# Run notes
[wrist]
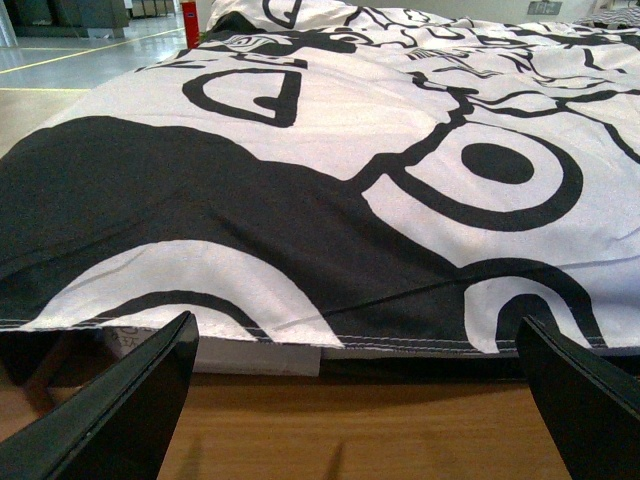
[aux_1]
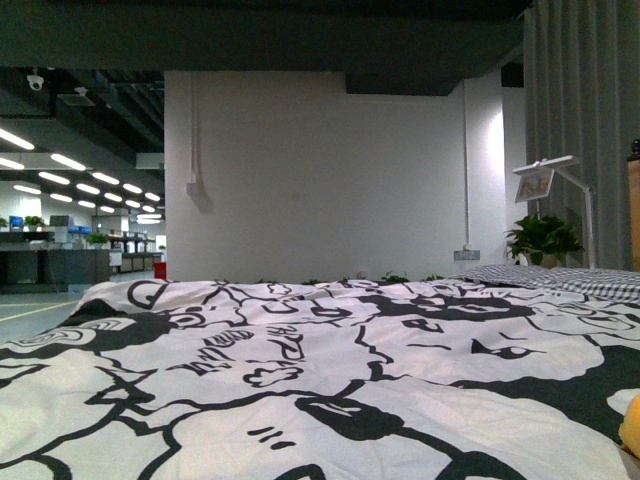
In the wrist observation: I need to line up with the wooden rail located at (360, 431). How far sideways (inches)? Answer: right: 0.7 in
